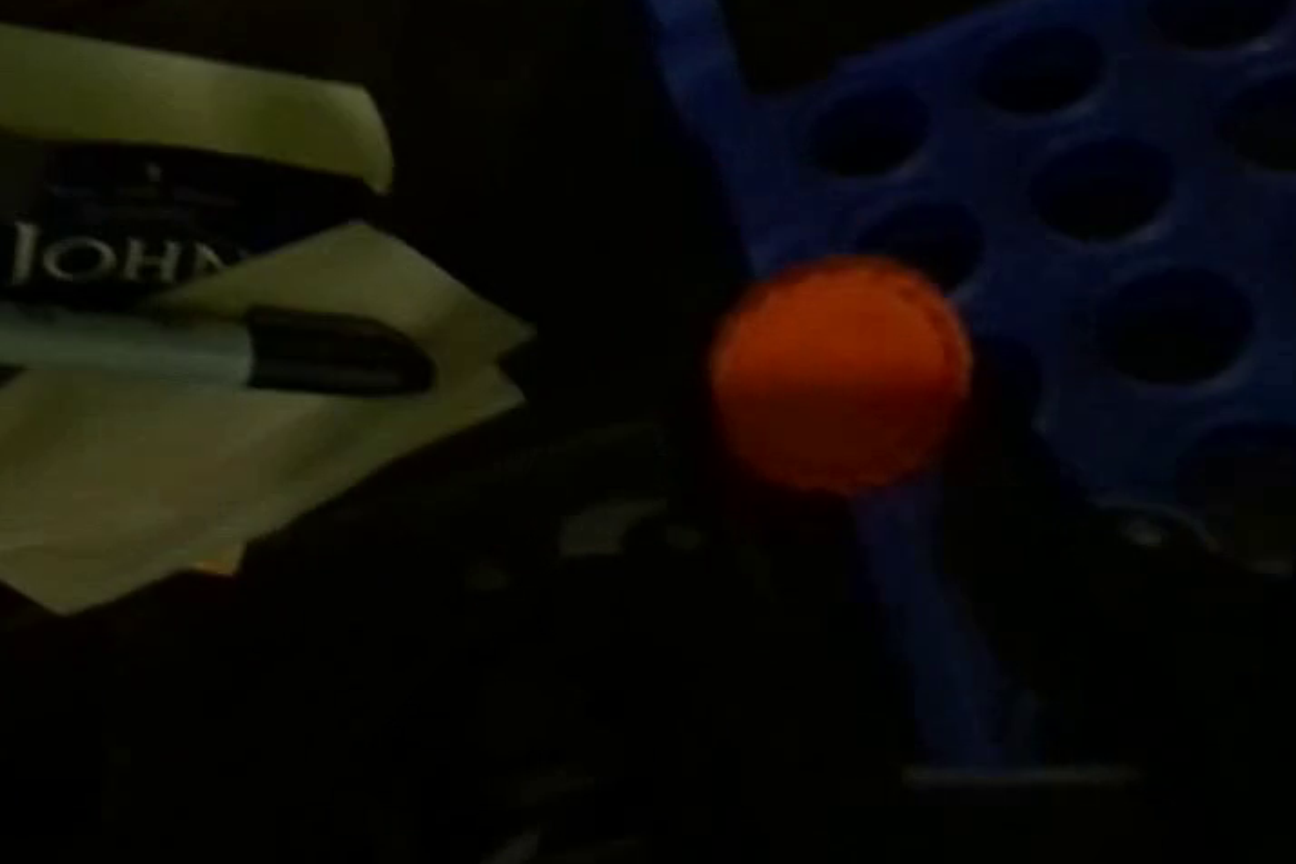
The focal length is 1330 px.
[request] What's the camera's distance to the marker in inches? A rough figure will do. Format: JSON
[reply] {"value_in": 12}
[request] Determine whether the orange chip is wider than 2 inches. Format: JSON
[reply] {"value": false}
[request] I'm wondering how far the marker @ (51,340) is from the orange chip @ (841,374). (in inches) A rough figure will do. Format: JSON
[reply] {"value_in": 8}
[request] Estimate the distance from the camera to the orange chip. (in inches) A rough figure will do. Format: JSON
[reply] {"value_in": 6}
